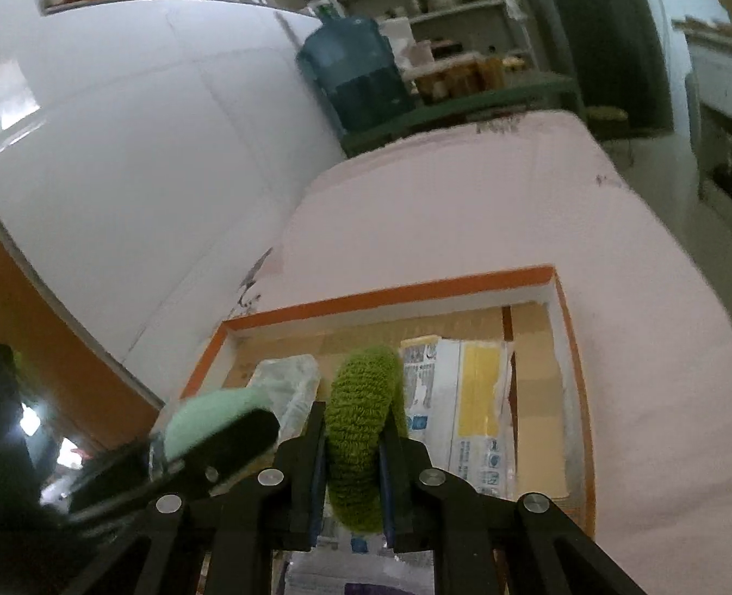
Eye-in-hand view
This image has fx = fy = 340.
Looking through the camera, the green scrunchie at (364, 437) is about 9.2 centimeters away.
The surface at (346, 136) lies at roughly 103.3 centimeters from the camera.
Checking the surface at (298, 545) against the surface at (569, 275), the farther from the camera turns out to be the surface at (569, 275).
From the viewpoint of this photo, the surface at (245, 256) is 51.7 centimeters away.
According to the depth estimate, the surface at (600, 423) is 14.0 centimeters from the camera.
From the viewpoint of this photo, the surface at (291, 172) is 70.5 centimeters away.
